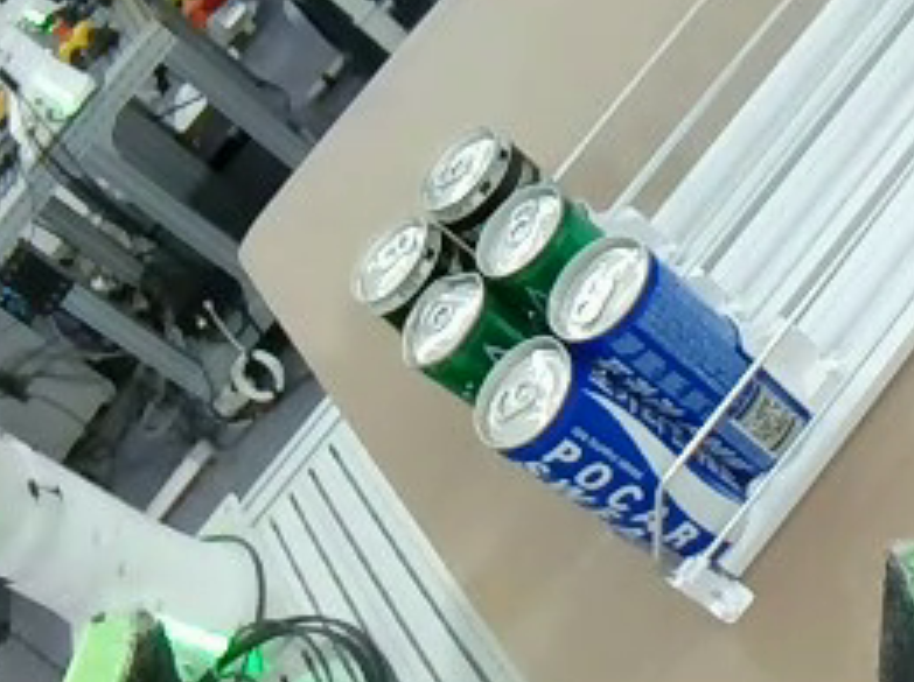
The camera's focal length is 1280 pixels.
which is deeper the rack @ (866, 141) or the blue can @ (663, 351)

The rack

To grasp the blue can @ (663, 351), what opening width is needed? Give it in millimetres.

56 mm

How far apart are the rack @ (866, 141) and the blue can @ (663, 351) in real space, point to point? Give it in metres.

0.222 m

